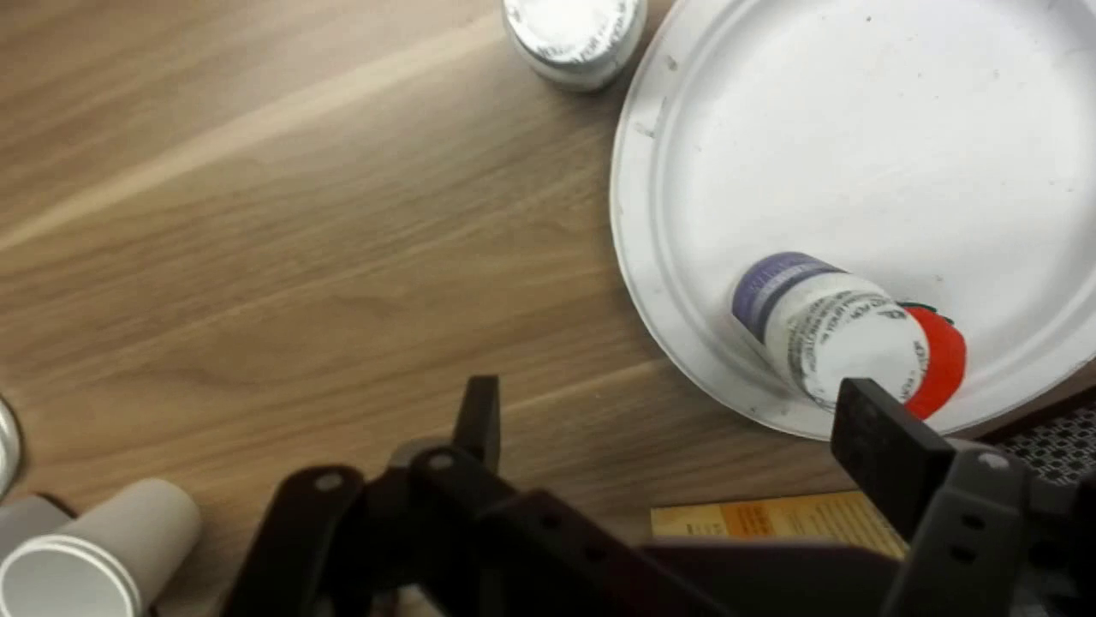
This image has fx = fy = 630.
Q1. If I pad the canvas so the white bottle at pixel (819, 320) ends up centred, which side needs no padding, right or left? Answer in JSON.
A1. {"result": "left"}

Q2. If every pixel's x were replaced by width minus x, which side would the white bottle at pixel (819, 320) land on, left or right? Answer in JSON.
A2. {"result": "left"}

